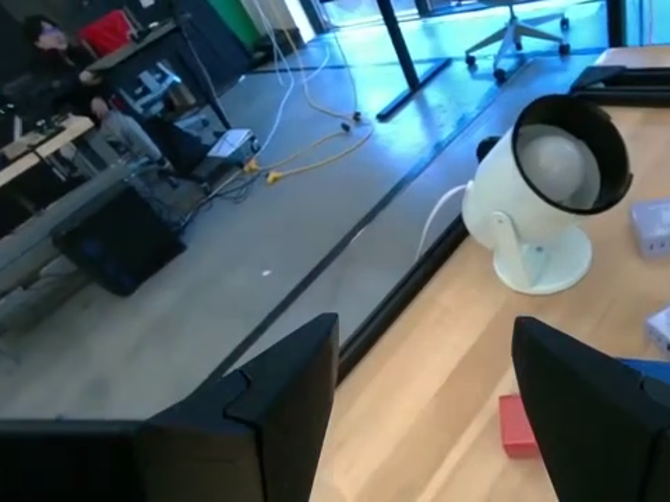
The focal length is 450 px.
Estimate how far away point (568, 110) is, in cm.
39.2
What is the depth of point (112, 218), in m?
2.44
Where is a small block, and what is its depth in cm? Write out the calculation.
Location: (519, 441)
Endpoints: (503, 396), (523, 456)
Apparent size = √((523 − 503)² + (456 − 396)²) = 63 px
Real size ≈ 4.8 cm
Distance = focal length × real size / apparent size = 450 × 4.8 / 63 = 34.3 cm
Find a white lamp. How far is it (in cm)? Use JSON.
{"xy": [553, 176], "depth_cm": 38.9}
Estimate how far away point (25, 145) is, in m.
2.42
